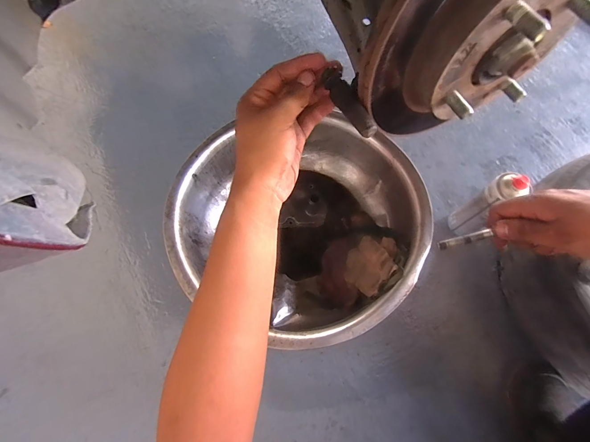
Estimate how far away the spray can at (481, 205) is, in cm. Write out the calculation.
Edges: (449, 229), (527, 175)
Physical size ≈ 19.8 cm
Size in pixels = √((527 − 449)² + (229 − 175)²) = 95 px
Focal length ≈ 300 px
Depth = focal length × physical size / size in pixels = 300 × 19.8 / 95 = 62.5 cm
